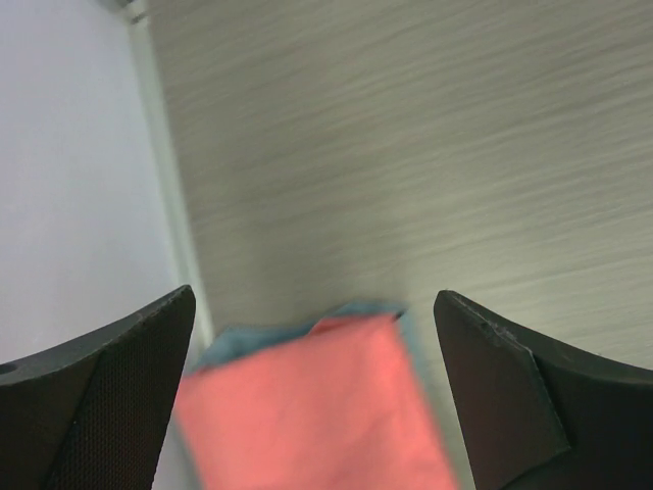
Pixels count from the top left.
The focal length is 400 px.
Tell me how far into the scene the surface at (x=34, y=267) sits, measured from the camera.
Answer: 36.2 cm
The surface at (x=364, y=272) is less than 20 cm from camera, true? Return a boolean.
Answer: false
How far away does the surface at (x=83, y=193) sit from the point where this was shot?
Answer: 43.6 cm
